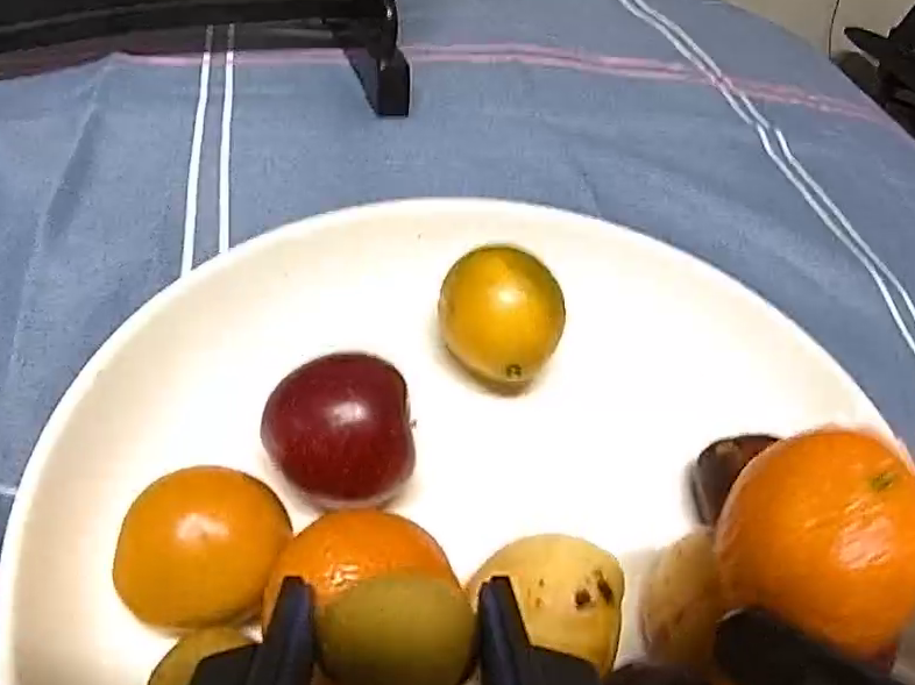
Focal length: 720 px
Of the right or left border of the picture, which does the white plate at pixel (669, 361) sit away from? Answer: Left.
Sorting detections by x descending, would the white plate at pixel (669, 361) come before or after an object sitting exactly at the image centre? Answer: Before.
